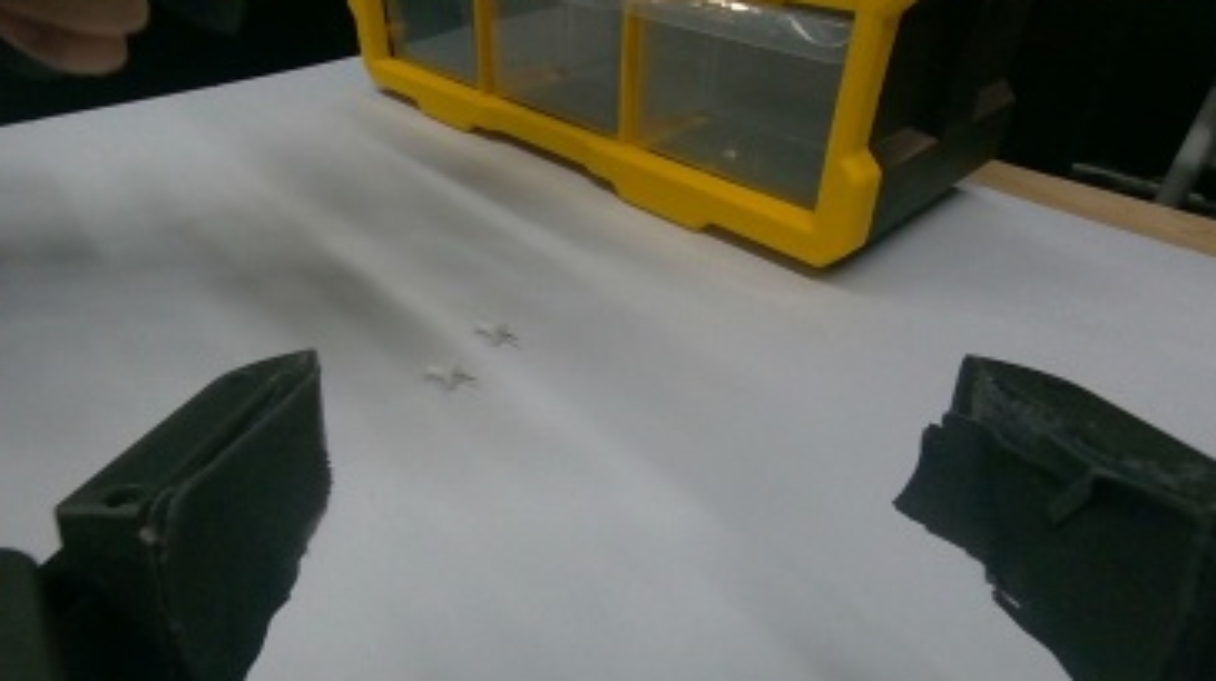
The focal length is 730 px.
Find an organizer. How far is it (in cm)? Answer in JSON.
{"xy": [766, 85], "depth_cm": 30.4}
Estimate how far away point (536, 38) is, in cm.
40.5
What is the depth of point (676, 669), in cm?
17.6
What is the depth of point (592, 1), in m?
0.345
